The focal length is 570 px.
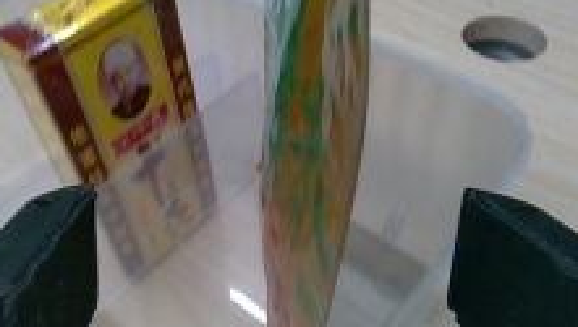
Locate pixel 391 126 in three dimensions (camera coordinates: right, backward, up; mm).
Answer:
(40, -236, 15)

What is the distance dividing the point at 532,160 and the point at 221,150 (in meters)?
0.161

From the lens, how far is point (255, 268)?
0.259 meters

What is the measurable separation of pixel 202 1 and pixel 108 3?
9.0 centimetres

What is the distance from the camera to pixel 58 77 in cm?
17.4

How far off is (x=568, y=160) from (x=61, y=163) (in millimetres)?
246

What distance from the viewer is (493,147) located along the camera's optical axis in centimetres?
20.7

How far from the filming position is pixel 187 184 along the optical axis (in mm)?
248

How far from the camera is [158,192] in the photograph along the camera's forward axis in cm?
23.4

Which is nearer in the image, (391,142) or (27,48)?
(27,48)

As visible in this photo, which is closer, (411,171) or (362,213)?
(411,171)

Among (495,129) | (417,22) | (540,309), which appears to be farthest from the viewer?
(417,22)

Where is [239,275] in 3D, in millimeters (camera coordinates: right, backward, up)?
(-23, -256, -51)

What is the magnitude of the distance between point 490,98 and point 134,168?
0.129 meters

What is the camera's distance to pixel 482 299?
0.302 feet

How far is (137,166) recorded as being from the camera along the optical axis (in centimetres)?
21.5

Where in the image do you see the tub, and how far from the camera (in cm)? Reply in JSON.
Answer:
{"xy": [474, 129], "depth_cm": 20.9}

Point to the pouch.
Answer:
(307,168)

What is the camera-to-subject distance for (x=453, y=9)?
1.321ft
